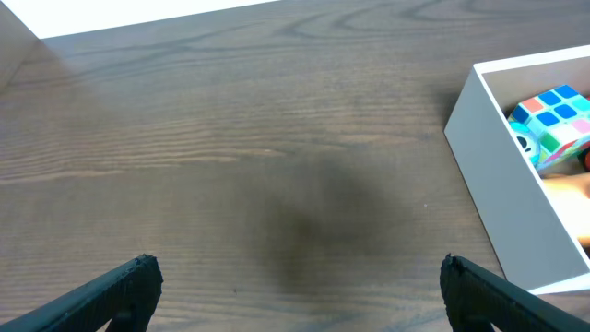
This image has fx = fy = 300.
Relative to the gripper, how far over to the left or right is the round blue-and-grey toy at pixel x=527, y=138? No need to be exact.

Right by 211 mm.

Depth reading at the colourful puzzle cube at pixel x=554, y=113? No need to be exact.

280 mm.

How far to the side of the end effector does the colourful puzzle cube at pixel x=554, y=113 lie? No need to be exact.

Right by 244 mm.

Moving forward 100 mm along where it's aimed, does the hand stay short of the round blue-and-grey toy at pixel x=527, y=138? Answer yes or no.

Yes.

